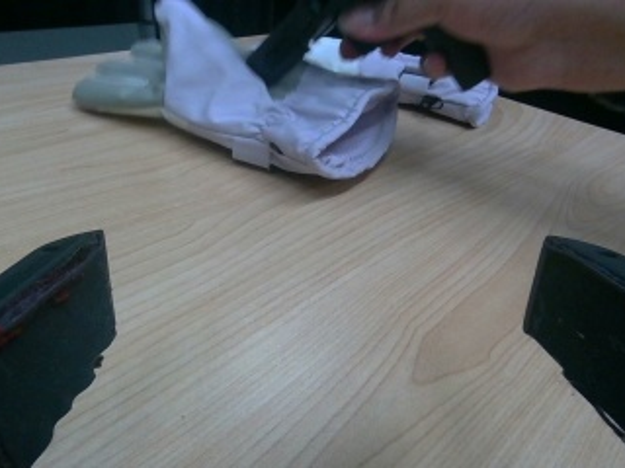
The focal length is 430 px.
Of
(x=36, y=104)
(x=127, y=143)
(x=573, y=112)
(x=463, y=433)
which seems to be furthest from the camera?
(x=573, y=112)

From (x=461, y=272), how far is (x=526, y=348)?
47 mm

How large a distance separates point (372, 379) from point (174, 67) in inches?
9.73

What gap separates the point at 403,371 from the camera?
0.16 m

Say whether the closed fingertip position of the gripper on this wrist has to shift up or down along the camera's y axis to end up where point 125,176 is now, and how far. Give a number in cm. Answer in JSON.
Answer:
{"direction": "up", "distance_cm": 4.3}

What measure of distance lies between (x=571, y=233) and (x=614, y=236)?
0.02 meters

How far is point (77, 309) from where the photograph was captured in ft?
0.23

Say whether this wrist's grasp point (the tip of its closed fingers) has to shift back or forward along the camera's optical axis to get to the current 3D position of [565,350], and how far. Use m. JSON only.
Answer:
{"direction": "back", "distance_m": 0.030}

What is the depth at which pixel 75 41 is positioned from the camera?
1.46 m

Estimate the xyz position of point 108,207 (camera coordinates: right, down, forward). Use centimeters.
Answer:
(-11.1, -1.4, 22.2)

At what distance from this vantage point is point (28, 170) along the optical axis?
24.3cm

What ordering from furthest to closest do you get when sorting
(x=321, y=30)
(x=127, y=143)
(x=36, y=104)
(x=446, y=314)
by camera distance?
(x=36, y=104)
(x=127, y=143)
(x=321, y=30)
(x=446, y=314)

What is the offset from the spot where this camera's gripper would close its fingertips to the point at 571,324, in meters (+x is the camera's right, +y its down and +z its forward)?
(0.047, 0.009, -0.031)

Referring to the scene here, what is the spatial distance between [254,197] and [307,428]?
14.2cm

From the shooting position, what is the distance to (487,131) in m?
0.37

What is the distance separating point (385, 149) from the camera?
29.7cm

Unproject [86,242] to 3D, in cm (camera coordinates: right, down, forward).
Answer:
(-4.3, 0.2, 7.7)

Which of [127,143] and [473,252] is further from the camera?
[127,143]

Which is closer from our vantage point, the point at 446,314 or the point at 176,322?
the point at 176,322

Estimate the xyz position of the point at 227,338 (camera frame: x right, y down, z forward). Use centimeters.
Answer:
(-3.3, 4.0, 16.2)

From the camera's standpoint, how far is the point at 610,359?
0.244ft

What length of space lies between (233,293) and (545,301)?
124 millimetres

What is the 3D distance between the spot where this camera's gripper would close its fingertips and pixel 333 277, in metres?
0.09

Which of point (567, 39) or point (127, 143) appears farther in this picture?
point (127, 143)

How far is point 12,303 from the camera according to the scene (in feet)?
0.19

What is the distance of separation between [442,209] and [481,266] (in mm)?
51

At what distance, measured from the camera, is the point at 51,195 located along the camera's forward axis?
8.83 inches
